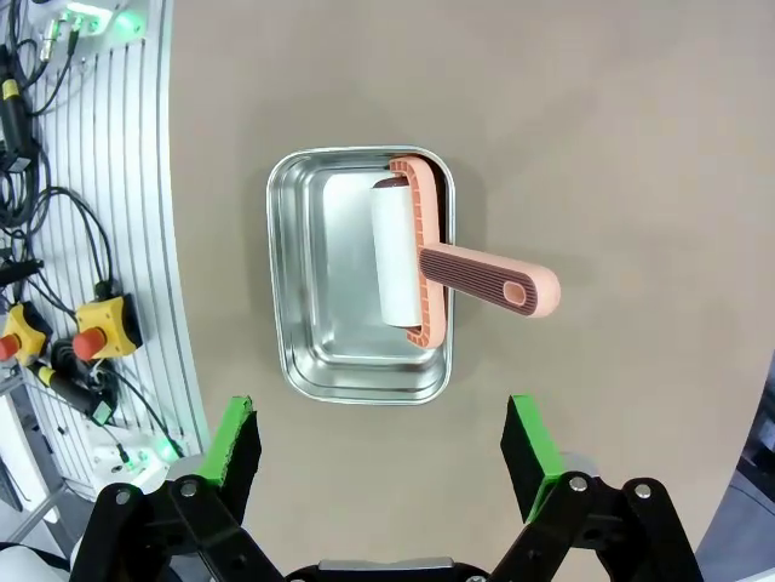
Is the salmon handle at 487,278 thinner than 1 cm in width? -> no
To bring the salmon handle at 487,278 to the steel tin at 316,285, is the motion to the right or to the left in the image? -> left
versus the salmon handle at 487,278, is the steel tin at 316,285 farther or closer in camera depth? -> farther
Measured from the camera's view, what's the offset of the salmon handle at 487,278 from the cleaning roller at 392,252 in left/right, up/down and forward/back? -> right 4.7 cm, down 2.1 cm, back 8.2 cm
